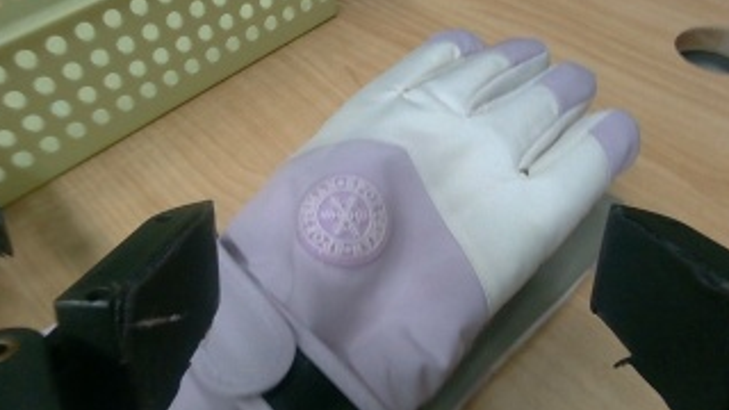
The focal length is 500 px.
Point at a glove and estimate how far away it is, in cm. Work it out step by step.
Pixel: (406, 222)
Edges: (267, 185), (463, 351)
Size in pixels = √((463 − 267)² + (351 − 185)²) = 257 px
Real size ≈ 8.3 cm
Distance from the camera = focal length × real size / size in pixels = 500 × 8.3 / 257 = 16.1 cm
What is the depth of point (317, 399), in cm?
12.8
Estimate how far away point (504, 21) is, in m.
0.34
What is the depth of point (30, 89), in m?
0.24
